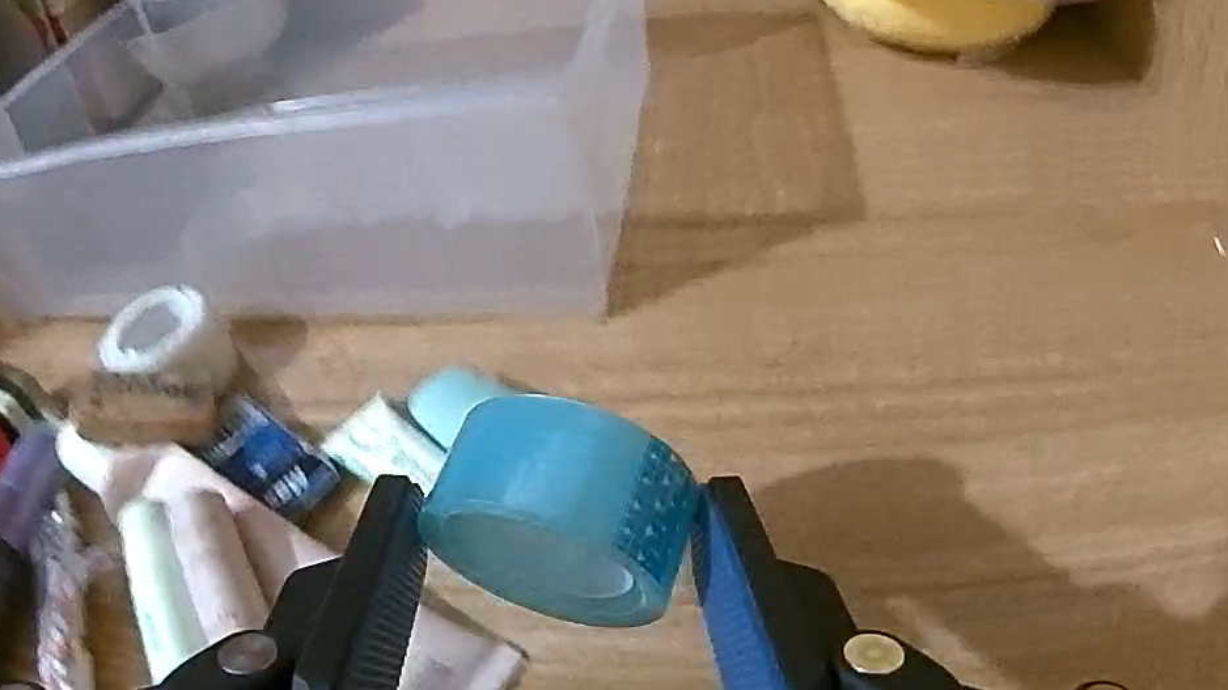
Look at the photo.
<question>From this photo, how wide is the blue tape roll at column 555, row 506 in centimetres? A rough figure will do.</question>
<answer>4</answer>
